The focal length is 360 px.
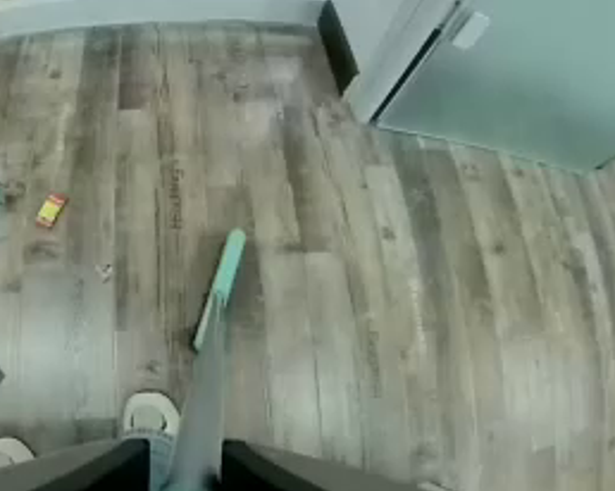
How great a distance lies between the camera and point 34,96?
0.73 m

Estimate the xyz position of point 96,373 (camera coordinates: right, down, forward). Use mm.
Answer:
(-398, 251, 588)

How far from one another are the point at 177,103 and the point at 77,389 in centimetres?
72.1

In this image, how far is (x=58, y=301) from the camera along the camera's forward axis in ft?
1.98

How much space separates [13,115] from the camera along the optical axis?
2.261 ft

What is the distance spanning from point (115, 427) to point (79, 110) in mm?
760

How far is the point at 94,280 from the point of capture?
2.113 feet

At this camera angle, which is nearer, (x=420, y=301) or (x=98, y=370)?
(x=98, y=370)

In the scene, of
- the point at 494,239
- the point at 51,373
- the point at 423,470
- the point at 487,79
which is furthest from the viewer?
the point at 494,239

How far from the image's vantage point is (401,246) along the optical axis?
913 millimetres

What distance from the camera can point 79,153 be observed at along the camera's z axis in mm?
720

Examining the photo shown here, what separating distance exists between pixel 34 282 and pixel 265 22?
1006 millimetres

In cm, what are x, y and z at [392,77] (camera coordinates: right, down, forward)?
(21.7, -40.0, 86.9)

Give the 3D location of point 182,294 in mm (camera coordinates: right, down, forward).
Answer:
(-251, 100, 699)

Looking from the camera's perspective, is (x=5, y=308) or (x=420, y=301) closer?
(x=5, y=308)

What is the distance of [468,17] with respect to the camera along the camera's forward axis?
0.69 meters

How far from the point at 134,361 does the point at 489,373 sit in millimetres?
845

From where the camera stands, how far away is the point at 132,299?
0.66 metres

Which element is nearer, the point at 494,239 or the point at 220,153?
the point at 220,153

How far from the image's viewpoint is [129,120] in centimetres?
79.0

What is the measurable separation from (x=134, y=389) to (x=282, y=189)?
0.55m

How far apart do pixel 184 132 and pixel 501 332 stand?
95.1 cm

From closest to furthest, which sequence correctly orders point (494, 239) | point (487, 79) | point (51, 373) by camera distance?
1. point (51, 373)
2. point (487, 79)
3. point (494, 239)
